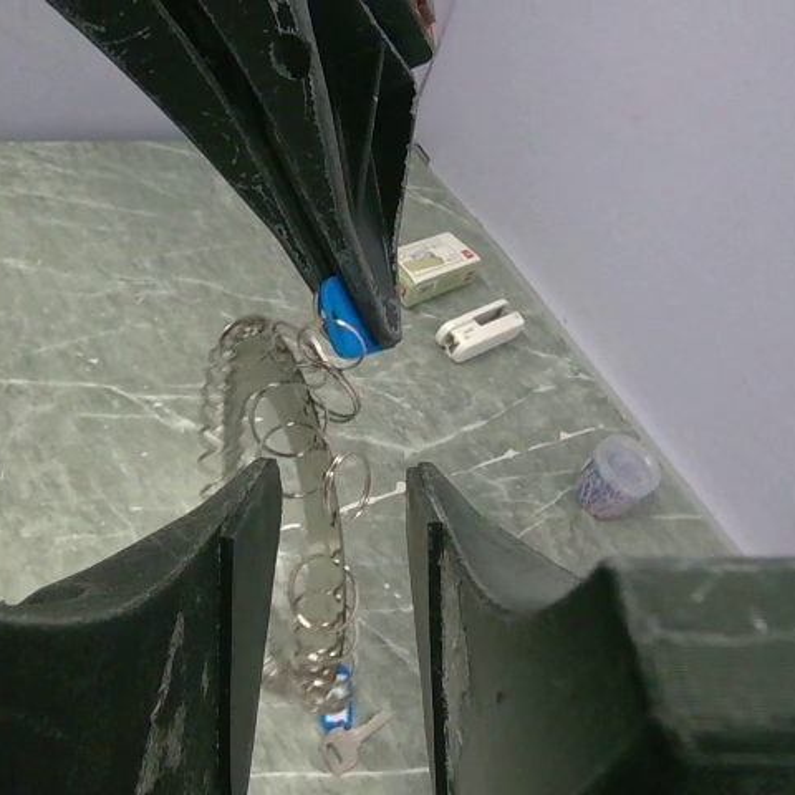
Looking at the gripper, is the small metal key @ 340,746 off to its left or its right?
A: left B: right
-> A
Am I, at my fingertips, closer than 6 cm to the blue tag @ 335,305?
A: Yes B: No
-> A
Estimate the camera's range to the small metal key @ 340,746.
A: 348.1 cm B: 83.9 cm C: 41.2 cm D: 170.9 cm
-> C
